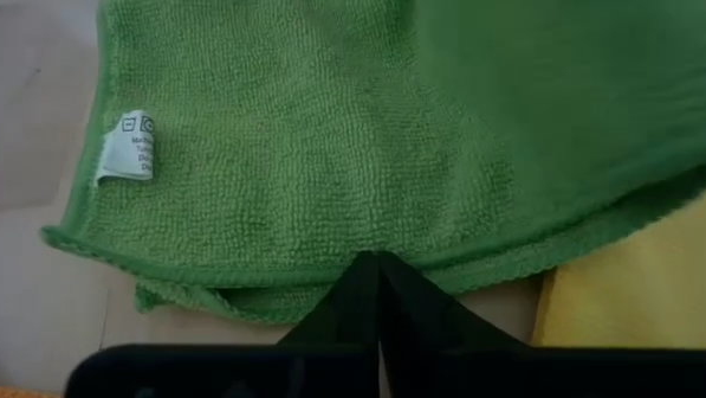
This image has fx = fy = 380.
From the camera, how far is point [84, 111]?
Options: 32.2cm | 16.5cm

16.5cm

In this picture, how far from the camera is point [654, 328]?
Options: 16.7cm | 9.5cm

9.5cm

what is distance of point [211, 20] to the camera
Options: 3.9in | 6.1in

6.1in

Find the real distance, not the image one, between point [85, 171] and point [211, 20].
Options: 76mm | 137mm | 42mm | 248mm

76mm

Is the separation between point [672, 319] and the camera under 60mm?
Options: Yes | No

No

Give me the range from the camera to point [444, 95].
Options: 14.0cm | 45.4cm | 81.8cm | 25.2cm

14.0cm

